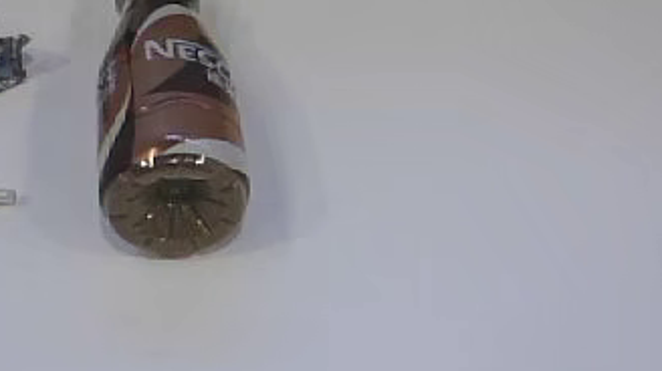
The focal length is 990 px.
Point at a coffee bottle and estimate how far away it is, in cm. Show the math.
Pixel: (174, 174)
Opposite edges: (99, 100), (233, 100)
Apparent size = 233 - 99 = 134 px
Actual size ~ 5.3 cm
Depth = focal length * actual size / apparent size = 990 * 5.3 / 134 = 39.2 cm
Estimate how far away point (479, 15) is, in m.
0.513
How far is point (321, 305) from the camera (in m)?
0.394
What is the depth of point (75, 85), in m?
0.464
